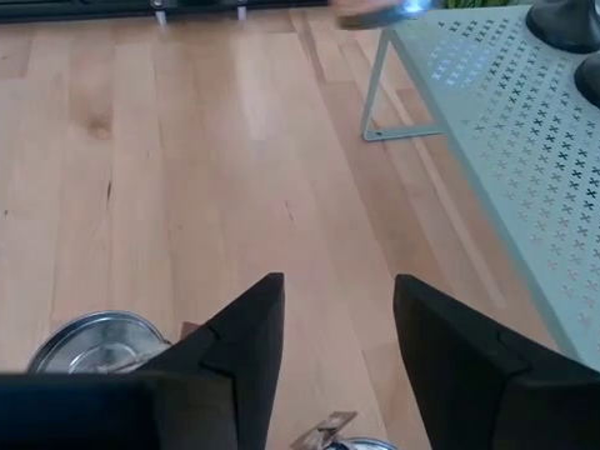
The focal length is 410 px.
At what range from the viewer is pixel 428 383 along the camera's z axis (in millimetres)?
84

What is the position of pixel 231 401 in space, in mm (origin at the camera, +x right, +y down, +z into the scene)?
(-10, 25, 57)

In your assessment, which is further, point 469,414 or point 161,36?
point 161,36

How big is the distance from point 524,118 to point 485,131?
37 millimetres

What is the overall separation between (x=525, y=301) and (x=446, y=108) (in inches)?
7.68

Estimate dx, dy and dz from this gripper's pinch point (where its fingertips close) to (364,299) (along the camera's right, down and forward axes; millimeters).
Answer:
(44, 46, 241)

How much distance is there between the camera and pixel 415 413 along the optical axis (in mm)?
303

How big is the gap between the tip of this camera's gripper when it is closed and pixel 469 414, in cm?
4.6

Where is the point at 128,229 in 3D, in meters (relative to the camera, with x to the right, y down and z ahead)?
(-0.155, 0.004, 0.369)

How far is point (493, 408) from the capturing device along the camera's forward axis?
0.062m

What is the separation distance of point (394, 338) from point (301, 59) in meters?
0.365

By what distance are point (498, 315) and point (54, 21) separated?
0.618m

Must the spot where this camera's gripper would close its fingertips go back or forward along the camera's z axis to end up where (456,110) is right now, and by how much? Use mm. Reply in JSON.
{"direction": "forward", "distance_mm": 176}

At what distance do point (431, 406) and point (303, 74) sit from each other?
0.477m

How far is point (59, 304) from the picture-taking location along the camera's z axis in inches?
12.89

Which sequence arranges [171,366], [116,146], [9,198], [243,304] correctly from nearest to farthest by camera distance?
1. [171,366]
2. [243,304]
3. [9,198]
4. [116,146]

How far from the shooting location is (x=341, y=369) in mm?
317

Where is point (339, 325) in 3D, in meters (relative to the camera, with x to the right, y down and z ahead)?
(0.033, 0.083, 0.335)

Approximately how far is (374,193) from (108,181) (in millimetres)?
262

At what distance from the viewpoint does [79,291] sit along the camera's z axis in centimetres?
33.4

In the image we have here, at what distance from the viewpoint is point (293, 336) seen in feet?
1.076

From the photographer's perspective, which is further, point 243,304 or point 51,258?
point 51,258

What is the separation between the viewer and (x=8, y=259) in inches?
13.55

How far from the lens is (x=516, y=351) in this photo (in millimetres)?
65

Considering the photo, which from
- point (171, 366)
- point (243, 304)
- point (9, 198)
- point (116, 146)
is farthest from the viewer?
point (116, 146)

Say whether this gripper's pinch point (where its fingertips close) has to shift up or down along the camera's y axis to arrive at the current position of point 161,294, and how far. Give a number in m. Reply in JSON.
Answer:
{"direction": "down", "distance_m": 0.039}

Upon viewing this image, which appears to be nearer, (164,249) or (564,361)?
(564,361)
